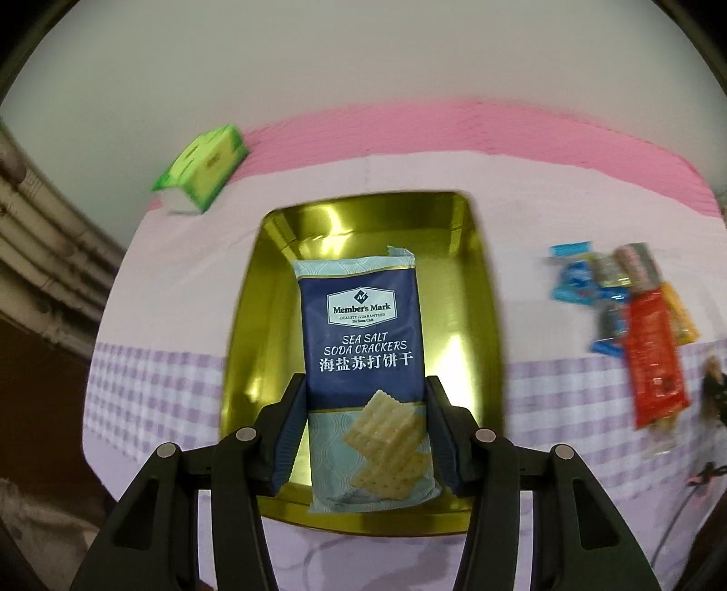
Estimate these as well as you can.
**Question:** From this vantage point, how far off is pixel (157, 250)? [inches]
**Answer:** about 12.5 inches

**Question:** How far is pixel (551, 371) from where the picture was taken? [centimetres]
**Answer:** about 17.4 centimetres

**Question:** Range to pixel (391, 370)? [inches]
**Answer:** about 4.2 inches

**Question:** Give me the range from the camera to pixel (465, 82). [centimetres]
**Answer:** about 29.3 centimetres

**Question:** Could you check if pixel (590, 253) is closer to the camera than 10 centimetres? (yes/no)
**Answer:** no

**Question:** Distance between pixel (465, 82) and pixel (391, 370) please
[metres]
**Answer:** about 0.427 metres

